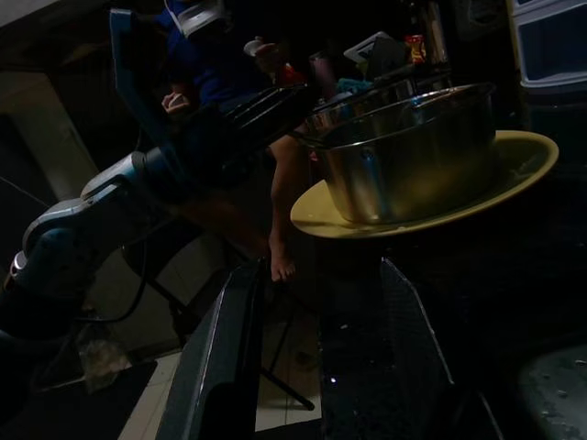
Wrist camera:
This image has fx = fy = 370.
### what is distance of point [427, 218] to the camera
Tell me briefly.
The camera is 0.252 m from point [427, 218].

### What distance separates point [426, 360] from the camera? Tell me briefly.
Roughly 0.075 m from the viewpoint.

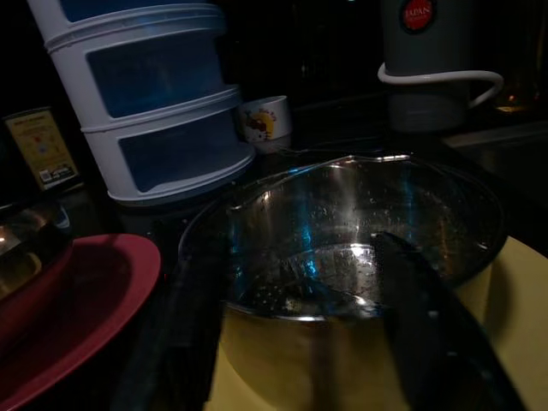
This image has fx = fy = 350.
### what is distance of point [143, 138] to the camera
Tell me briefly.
The camera is 0.462 m from point [143, 138].

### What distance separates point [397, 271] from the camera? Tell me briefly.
Roughly 0.091 m from the viewpoint.

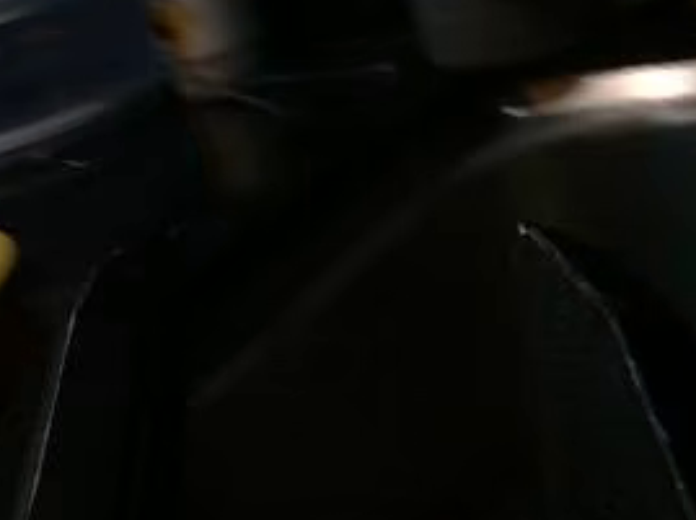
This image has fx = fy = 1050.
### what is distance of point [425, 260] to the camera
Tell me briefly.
The camera is 0.490 m from point [425, 260].

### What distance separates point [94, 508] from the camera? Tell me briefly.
Roughly 0.071 m from the viewpoint.

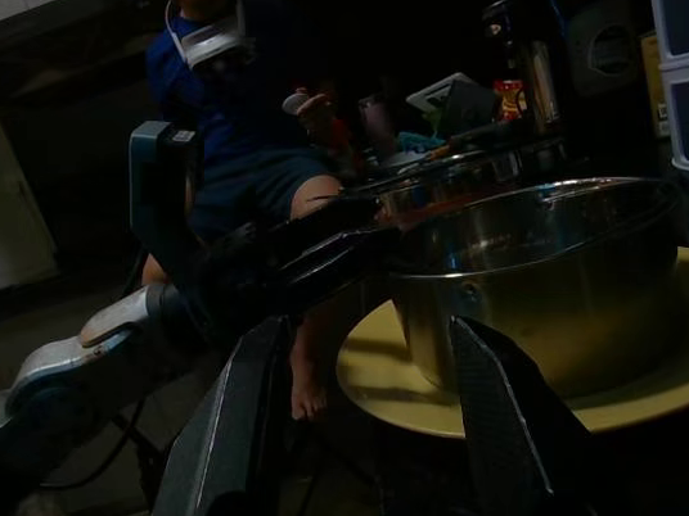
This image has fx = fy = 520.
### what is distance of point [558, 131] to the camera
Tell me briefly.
The camera is 0.776 m from point [558, 131].

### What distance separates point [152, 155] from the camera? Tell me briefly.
Roughly 0.240 m from the viewpoint.

